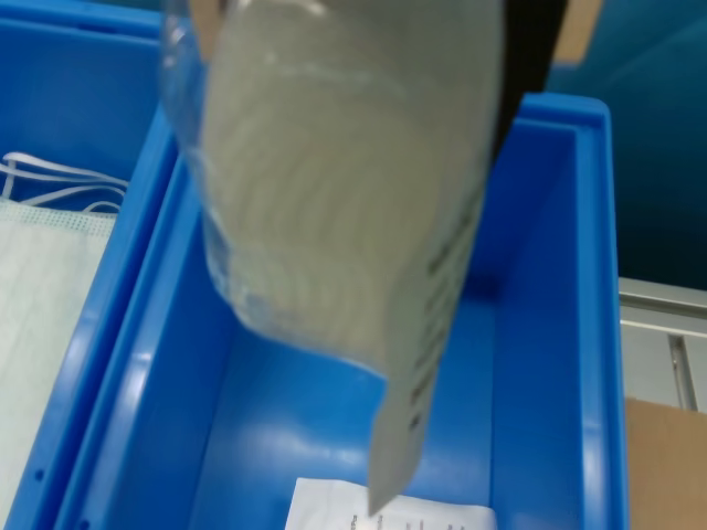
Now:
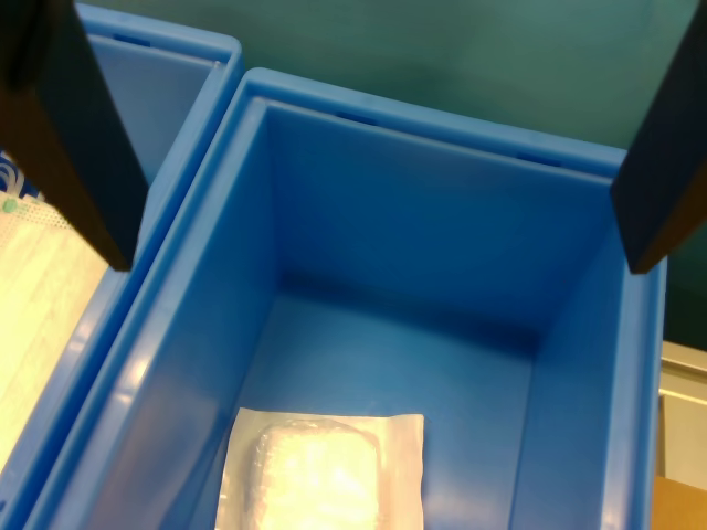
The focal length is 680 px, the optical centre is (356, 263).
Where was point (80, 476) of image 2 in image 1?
[113, 436]
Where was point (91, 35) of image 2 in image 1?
[53, 26]
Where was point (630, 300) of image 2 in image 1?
[586, 231]
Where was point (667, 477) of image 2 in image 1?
[626, 396]
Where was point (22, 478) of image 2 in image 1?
[59, 444]
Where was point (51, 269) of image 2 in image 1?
[27, 264]
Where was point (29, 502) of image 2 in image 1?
[67, 466]
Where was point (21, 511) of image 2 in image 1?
[61, 475]
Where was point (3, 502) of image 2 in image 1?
[44, 469]
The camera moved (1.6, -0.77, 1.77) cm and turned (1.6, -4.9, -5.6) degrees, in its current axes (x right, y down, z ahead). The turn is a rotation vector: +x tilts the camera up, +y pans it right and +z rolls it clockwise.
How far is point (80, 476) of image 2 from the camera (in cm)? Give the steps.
In image 1: (113, 436)
Lens distortion: small
Without the rotation = (113, 436) rotated by (-1.6, 4.9, 5.6) degrees = (159, 430)
Shift in x = 159 − 80 = 79 px
Pixels from centre = 159 − 356 = -197 px
Depth = (focal length × move right − pixels from centre × move ahead) / shift = (680 × 1.6 − (-197) × 1.77) / 79 = (1088 − (-348.69)) / 79 = 1436.69 / 79 = 18.2 cm
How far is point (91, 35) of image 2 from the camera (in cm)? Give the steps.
In image 1: (53, 26)
Lens distortion: small
Without the rotation = (53, 26) rotated by (-1.6, 4.9, 5.6) degrees = (145, 30)
Shift in x = 145 − 91 = 54 px
Pixels from centre = 145 − 356 = -211 px
Depth = (focal length × move right − pixels from centre × move ahead) / shift = (680 × 1.6 − (-211) × 1.77) / 54 = (1088 − (-373.47)) / 54 = 1461.47 / 54 = 27.1 cm
